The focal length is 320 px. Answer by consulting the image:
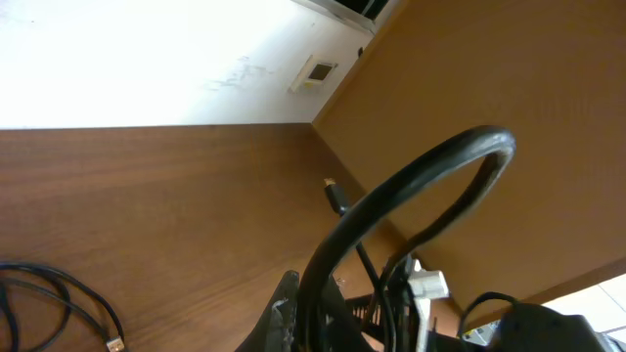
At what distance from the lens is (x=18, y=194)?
0.470m

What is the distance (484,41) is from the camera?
0.833 metres

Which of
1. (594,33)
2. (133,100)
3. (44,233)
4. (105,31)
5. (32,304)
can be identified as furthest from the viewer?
(594,33)

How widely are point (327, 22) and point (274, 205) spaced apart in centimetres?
48.5

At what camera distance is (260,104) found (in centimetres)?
90.9

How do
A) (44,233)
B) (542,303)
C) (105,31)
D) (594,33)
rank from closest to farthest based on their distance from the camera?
(44,233)
(105,31)
(594,33)
(542,303)

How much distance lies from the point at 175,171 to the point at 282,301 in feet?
2.177

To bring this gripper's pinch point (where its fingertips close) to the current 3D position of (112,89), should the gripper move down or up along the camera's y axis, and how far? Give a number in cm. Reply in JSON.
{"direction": "up", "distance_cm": 19.7}

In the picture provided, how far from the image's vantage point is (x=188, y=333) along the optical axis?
1.570ft

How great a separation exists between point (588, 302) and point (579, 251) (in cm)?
18.0

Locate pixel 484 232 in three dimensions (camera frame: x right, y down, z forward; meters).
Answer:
(0.485, 0.158, 0.897)

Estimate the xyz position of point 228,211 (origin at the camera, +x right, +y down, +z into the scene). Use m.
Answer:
(-0.183, 0.075, 0.682)

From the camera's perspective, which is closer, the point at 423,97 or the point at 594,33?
the point at 594,33

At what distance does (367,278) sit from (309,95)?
59.1cm

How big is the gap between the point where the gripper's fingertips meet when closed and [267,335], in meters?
0.037

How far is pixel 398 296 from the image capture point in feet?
0.955

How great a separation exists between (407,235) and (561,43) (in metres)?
0.646

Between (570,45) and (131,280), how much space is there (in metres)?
1.024

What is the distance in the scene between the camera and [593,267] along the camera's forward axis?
29.99 inches

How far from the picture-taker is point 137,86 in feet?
2.020

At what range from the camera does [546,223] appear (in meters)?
0.807

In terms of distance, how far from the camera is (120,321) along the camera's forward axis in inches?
17.29

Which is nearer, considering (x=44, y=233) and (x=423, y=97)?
(x=44, y=233)

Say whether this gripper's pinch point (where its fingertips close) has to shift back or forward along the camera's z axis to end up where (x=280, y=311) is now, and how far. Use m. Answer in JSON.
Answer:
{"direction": "back", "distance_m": 0.027}

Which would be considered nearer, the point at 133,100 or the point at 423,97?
the point at 133,100

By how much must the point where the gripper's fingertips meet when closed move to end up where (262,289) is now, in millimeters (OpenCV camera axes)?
(-96, 181, 507)

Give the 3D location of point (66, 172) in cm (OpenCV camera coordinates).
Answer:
(-42.0, -0.7, 53.3)
